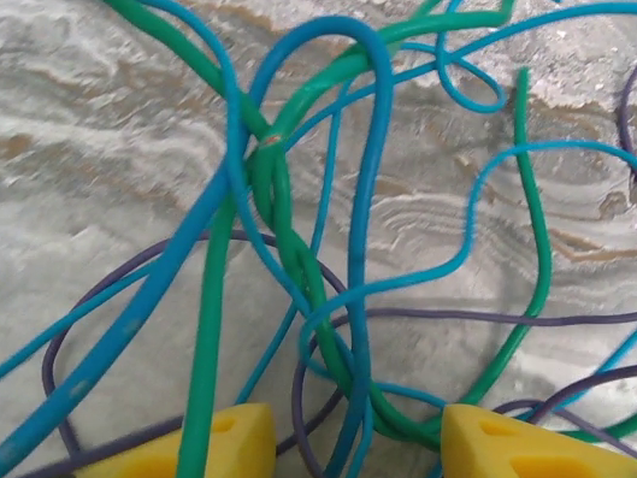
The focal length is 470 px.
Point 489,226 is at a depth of 0.11 m.
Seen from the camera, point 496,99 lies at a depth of 0.13 m.
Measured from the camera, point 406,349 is 0.10 m away.
